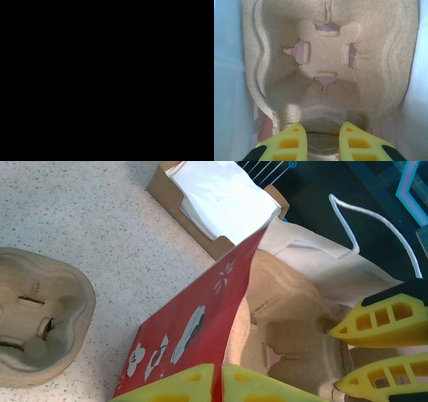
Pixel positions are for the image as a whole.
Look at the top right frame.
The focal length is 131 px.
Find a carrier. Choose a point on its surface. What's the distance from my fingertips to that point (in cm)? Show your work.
Where the fingertips would meet: at (323, 130), depth ≈ 9.3 cm
Carrier: at (327, 60), depth ≈ 11.8 cm
Ahead = object depth - fingertip depth = 11.8 - 9.3 = 2.5 cm
Right of the fingertips ≈ 0.4 cm
Down from the fingertips ≈ -5.4 cm
Total distance = √(ahead² + right² + down²) = √(2.5² + 0.4² + (-5.4)²) = 6.0 cm
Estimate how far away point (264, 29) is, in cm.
8.0
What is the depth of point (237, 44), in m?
0.078
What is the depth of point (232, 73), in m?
0.080
